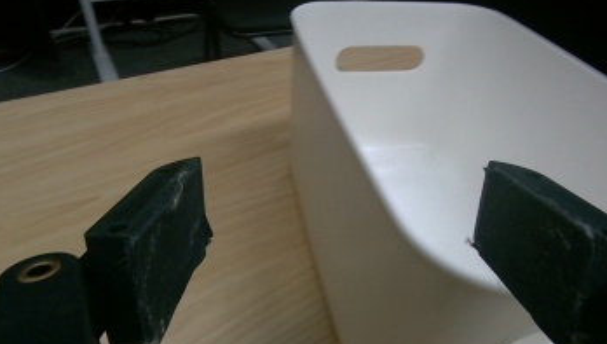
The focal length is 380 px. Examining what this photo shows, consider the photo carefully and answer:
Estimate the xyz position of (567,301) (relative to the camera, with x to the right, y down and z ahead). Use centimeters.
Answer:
(5.0, 2.4, 7.0)

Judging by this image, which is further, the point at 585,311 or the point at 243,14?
the point at 243,14

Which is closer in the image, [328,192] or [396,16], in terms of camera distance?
[328,192]

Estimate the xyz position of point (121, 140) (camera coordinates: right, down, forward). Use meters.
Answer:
(-0.185, -0.032, 0.385)

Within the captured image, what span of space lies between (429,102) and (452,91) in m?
0.023

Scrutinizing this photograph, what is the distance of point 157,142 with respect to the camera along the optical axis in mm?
388

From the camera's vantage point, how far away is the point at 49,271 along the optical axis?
64 mm

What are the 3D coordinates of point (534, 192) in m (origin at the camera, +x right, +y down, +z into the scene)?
(0.049, 0.004, 0.079)

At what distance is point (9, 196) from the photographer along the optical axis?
320 millimetres

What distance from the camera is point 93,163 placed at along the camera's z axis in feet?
1.172

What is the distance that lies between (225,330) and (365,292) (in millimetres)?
111

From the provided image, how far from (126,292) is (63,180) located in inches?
12.90

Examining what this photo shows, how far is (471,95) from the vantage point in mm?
344

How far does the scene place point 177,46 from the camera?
1.924 m

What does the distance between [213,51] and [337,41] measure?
37.90 inches

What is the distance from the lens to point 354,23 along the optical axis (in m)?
0.320

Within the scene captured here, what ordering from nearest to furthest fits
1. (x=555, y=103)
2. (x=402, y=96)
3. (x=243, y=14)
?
1. (x=555, y=103)
2. (x=402, y=96)
3. (x=243, y=14)

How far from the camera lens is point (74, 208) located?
1.035 feet

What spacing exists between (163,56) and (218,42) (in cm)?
79.6

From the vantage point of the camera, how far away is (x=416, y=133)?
0.387 m

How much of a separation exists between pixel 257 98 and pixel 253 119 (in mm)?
44

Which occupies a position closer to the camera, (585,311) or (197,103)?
(585,311)

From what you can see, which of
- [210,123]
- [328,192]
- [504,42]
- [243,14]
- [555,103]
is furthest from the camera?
[243,14]
